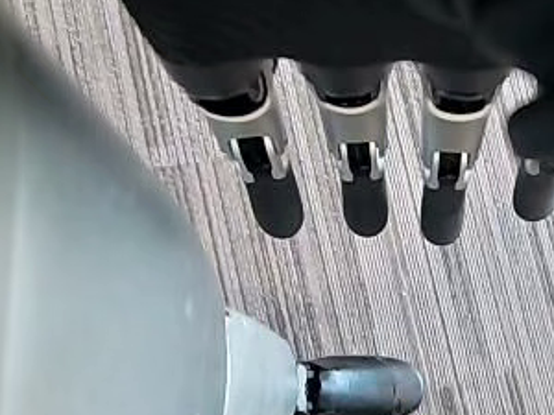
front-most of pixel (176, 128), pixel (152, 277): pixel (152, 277)
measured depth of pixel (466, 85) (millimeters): 122
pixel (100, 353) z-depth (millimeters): 133
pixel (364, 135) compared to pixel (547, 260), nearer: pixel (364, 135)
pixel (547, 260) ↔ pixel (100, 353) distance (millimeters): 504
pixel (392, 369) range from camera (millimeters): 486
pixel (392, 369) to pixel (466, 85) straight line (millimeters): 408
